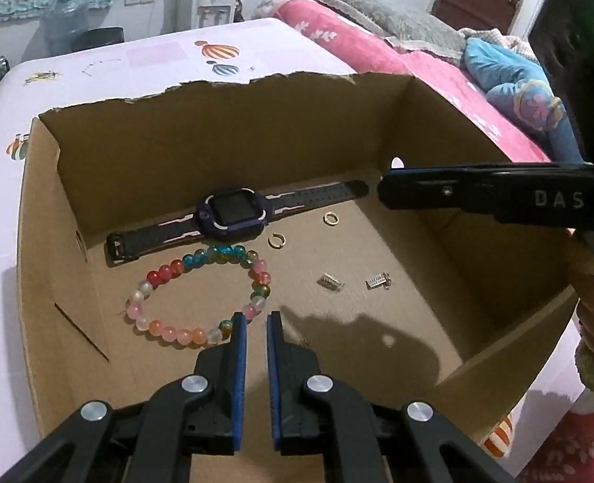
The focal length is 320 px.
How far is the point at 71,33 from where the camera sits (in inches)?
42.81

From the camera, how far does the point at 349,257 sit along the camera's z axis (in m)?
0.26

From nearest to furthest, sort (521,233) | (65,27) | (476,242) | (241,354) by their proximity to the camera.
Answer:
1. (241,354)
2. (521,233)
3. (476,242)
4. (65,27)

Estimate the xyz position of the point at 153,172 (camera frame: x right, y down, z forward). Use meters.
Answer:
(-0.096, -0.047, 0.200)

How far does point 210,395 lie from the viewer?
0.243ft

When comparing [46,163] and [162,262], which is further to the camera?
[162,262]

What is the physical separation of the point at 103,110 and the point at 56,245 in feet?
0.26

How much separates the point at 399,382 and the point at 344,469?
6.66 inches

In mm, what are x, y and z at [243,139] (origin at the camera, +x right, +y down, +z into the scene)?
(-37, -73, 220)

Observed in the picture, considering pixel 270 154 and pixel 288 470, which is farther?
pixel 270 154

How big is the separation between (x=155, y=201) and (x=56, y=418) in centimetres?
18.0

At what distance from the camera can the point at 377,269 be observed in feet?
0.84

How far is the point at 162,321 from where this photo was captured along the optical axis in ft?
0.62

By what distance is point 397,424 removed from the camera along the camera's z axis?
71 mm

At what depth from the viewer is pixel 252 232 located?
0.24m

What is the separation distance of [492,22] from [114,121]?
3.04 meters

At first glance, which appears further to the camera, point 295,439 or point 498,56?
point 498,56

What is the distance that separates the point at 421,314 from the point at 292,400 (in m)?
0.19

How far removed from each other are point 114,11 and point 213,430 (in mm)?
2018

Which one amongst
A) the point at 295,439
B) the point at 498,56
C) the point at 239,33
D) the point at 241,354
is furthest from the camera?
the point at 498,56

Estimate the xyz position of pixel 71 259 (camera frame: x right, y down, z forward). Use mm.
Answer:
(-125, 10, 149)

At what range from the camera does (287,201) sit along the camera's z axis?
270mm

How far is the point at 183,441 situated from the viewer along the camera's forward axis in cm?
6.0
